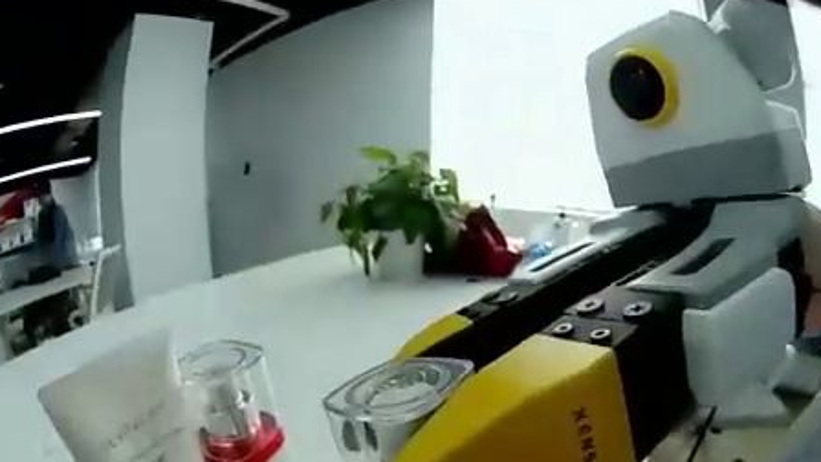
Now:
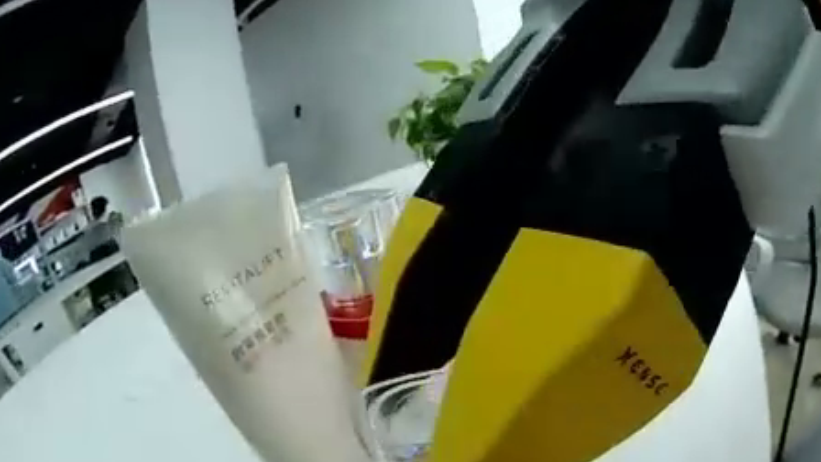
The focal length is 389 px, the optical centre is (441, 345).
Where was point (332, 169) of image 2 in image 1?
[267, 235]
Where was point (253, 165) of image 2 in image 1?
[195, 218]
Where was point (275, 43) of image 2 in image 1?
[241, 94]
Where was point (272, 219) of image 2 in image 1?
[158, 379]
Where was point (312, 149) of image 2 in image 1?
[252, 210]
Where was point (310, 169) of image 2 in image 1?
[246, 232]
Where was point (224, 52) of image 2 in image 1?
[191, 94]
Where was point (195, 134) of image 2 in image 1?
[147, 174]
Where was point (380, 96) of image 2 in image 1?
[324, 170]
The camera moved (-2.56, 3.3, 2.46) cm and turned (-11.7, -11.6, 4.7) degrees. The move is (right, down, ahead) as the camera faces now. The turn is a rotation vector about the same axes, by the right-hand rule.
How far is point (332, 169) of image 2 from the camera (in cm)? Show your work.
Match in image 1: (267, 235)
Lens distortion: too large to triangulate
Depth ≈ 300.1 cm
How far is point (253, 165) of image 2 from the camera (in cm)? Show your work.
Match in image 1: (195, 218)
Lens distortion: too large to triangulate
Depth ≈ 249.2 cm
